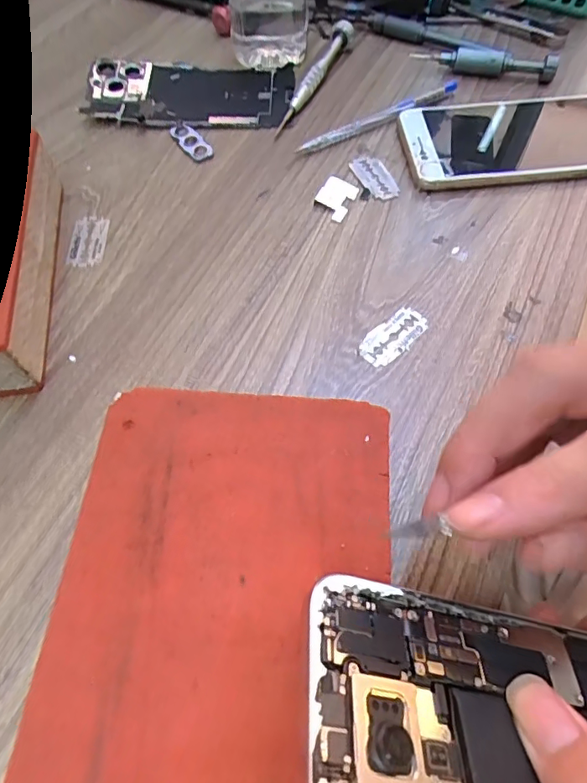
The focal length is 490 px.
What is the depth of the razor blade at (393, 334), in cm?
26.5
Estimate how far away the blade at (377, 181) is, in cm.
32.6
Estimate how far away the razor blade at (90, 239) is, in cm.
30.5
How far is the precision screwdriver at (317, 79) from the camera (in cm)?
37.6
